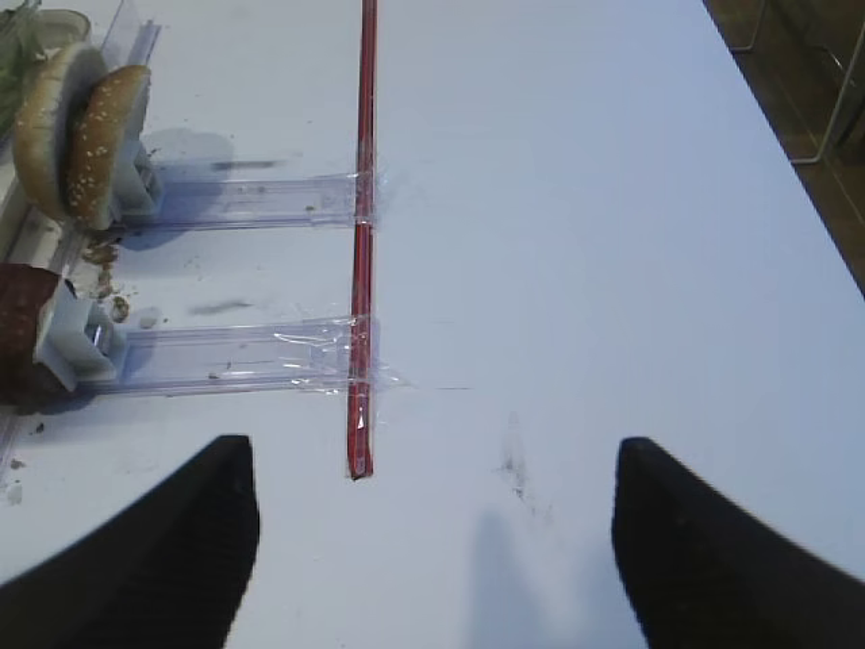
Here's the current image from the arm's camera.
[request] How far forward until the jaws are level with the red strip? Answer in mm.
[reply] 239mm from the fingertips.
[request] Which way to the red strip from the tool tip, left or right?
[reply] Left, judging by the image.
